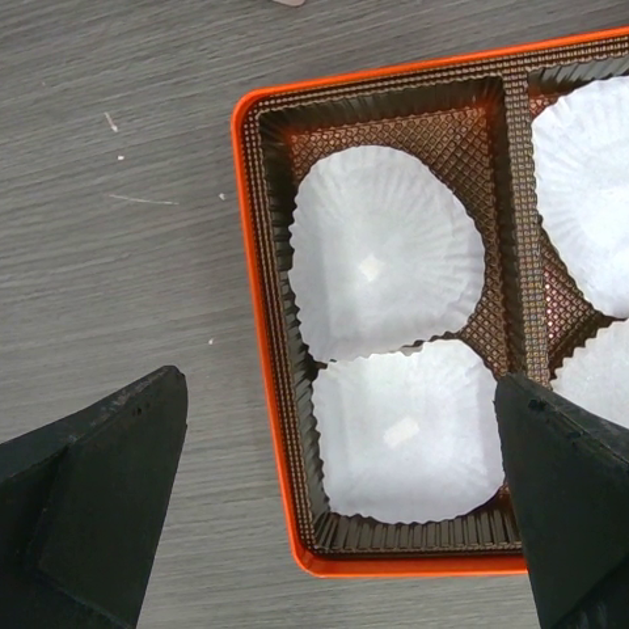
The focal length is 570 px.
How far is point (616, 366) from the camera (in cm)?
25.0
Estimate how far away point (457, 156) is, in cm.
24.9
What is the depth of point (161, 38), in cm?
26.8
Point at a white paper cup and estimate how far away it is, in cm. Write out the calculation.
Pixel: (404, 412)
Endpoints: (398, 351), (420, 520)
Apparent size = √((420 − 398)² + (520 − 351)²) = 170 px
Real size ≈ 7.9 cm
Depth = focal length × real size / apparent size = 570 × 7.9 / 170 = 26.5 cm
